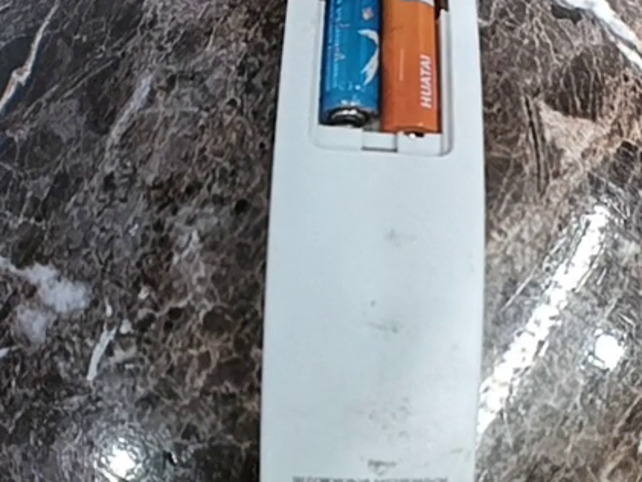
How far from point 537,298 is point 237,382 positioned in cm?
6.3

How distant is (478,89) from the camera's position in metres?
0.087

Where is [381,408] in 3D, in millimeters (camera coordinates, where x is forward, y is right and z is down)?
(77, 9, 26)

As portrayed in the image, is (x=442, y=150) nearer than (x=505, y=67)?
Yes

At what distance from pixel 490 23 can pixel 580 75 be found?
25mm

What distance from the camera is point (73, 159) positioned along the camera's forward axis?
104mm

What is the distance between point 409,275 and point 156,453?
0.202ft

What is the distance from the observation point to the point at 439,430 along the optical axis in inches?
3.03

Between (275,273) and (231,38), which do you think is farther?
(231,38)

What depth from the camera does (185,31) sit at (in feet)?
0.356

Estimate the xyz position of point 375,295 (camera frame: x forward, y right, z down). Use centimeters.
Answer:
(8.0, 0.8, 0.8)

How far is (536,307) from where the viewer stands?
10.2 cm

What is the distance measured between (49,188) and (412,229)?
7.6cm

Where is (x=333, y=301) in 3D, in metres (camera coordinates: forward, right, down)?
(0.080, 0.002, 0.009)

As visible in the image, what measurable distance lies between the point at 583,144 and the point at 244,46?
7.8 cm

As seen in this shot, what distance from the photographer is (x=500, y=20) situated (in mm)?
112

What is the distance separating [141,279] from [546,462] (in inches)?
3.64

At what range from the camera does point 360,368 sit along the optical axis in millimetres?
78

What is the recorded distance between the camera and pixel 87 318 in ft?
0.324

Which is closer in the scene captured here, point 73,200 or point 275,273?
point 275,273

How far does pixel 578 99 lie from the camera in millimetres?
109
